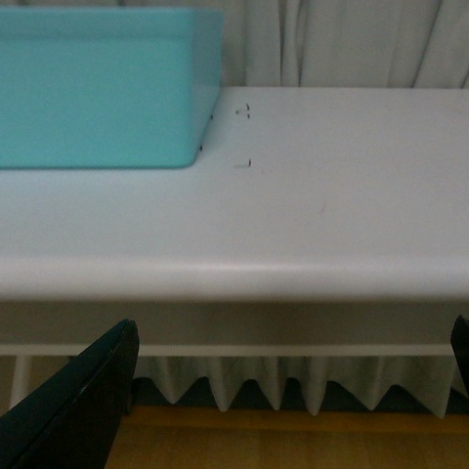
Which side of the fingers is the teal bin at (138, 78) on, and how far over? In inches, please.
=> Left by 3.7 inches
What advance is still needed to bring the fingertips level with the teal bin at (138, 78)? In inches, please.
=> Roughly 9.3 inches
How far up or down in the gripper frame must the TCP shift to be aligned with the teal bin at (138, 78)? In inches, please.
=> Up by 1.1 inches
